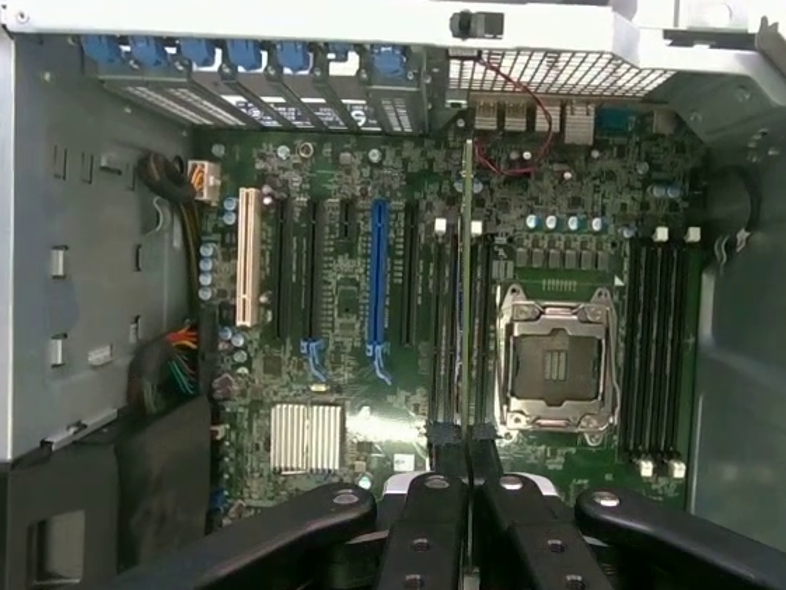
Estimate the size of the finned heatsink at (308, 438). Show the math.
Actual span ≈ 4.7 cm
Edge pixels: (271, 438), (343, 438)
Span in pixels = 343 - 271 = 72 px
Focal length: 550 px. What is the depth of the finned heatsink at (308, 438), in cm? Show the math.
Depth = focal length × actual span / span in pixels = 550 × 4.7 / 72 = 35.9 cm
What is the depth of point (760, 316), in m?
0.29
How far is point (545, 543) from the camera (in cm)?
8.3
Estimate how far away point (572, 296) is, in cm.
35.3
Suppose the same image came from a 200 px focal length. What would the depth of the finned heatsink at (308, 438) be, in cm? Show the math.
Depth = focal length × actual span / span in pixels = 200 × 4.7 / 72 = 13.1 cm
